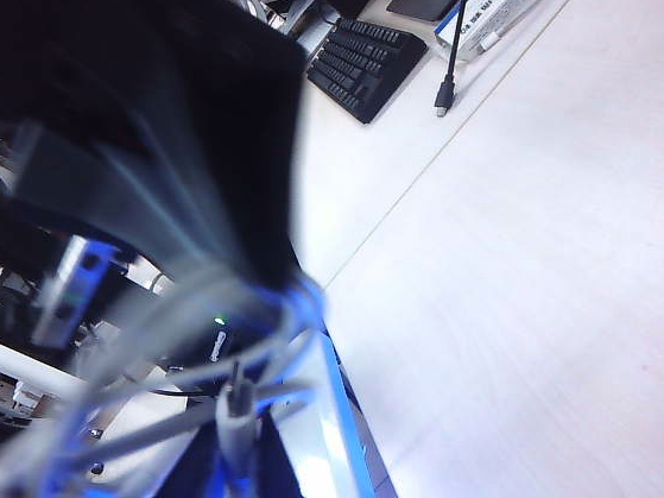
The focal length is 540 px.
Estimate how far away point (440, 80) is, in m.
0.679
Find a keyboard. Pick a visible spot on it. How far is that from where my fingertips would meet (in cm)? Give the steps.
Where the fingertips would meet: at (245, 421), depth ~ 9.6 cm
Keyboard: at (366, 63), depth ~ 82.0 cm
Forward = object depth - fingertip depth = 82.0 - 9.6 = 72.4 cm
Right of the fingertips ~ 11.6 cm
Down from the fingertips ~ -26.1 cm
Distance = sqrt(forward**2 + right**2 + down**2) = sqrt(72.4**2 + 11.6**2 + (-26.1)**2) = 77.8 cm
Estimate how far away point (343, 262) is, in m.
0.625
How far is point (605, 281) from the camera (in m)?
0.348
